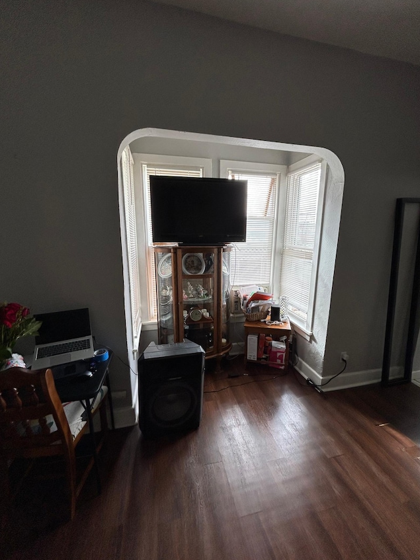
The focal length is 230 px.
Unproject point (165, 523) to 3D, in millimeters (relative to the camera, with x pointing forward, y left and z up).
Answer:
(1153, 227, -1245)

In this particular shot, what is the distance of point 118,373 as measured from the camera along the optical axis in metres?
1.65

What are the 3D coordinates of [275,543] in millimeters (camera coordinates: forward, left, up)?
(1080, -314, -1265)

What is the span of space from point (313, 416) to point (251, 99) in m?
2.43

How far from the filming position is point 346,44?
1.57 metres

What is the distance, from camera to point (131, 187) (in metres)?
2.20

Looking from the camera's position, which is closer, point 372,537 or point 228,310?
point 372,537

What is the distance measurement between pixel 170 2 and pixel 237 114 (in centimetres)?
66

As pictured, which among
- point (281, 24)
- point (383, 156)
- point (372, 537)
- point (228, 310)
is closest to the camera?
point (372, 537)

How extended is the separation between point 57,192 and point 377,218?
2.42 m

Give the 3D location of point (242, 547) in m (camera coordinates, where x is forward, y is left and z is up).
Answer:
(1.06, -0.15, -1.26)

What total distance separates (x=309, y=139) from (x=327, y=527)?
2.35 m

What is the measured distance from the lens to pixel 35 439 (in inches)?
41.3

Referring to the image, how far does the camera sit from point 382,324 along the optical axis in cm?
218

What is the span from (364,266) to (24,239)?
101 inches

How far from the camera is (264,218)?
2777mm

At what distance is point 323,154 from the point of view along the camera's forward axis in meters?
1.81

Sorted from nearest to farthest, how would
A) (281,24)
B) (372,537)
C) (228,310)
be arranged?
(372,537) → (281,24) → (228,310)

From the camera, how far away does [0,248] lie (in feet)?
4.36

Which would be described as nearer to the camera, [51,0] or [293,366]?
[51,0]

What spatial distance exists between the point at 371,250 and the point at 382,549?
1890 mm

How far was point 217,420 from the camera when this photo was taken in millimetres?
1823

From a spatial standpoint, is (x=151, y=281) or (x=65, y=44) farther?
(x=151, y=281)
